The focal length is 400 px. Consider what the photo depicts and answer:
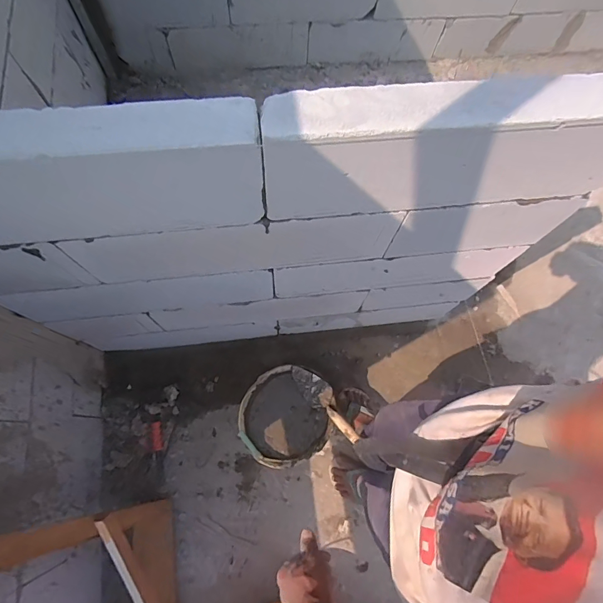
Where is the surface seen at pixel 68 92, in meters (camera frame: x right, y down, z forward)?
(-0.754, -0.675, 1.283)

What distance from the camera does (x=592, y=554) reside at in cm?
20.0

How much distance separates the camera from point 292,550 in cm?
119.3

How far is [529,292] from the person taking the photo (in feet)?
4.900

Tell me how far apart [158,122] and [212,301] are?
1.882 ft

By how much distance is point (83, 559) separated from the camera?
105.8cm

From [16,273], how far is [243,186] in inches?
18.53

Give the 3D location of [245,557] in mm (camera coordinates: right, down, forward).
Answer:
(-167, 764, 1185)

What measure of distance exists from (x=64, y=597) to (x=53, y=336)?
2.066 ft

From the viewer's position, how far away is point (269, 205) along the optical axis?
0.624 m

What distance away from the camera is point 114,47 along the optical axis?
5.299ft

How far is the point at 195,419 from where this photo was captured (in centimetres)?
130.9

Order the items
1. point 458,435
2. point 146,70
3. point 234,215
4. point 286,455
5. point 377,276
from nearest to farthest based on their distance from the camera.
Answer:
point 458,435 → point 234,215 → point 377,276 → point 286,455 → point 146,70

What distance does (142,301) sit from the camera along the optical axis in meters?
0.937

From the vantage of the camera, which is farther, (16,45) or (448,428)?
(16,45)

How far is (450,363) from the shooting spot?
1.391m

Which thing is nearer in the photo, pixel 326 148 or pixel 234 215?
pixel 326 148

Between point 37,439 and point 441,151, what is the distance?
3.430ft

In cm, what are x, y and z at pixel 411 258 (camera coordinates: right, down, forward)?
(24.4, -9.5, 88.3)

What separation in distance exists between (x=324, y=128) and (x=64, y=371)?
994 millimetres

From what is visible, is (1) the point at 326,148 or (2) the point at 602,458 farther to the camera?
(1) the point at 326,148

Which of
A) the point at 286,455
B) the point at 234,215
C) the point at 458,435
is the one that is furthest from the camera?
the point at 286,455

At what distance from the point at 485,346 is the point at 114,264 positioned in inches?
48.92
